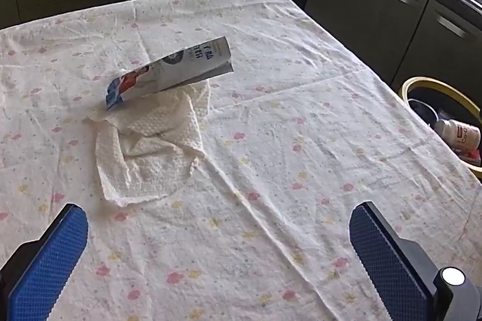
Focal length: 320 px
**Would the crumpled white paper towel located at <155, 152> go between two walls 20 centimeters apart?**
yep

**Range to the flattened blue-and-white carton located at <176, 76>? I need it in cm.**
Roughly 29.2 centimeters.

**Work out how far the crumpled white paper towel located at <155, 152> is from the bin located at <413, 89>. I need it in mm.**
My estimate is 483 millimeters.

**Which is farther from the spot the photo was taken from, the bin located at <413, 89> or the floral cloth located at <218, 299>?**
That would be the bin.

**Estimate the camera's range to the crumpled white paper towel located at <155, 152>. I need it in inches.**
About 10.6 inches from the camera.

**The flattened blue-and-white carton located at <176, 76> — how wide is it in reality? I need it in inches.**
That'd be about 1.2 inches.

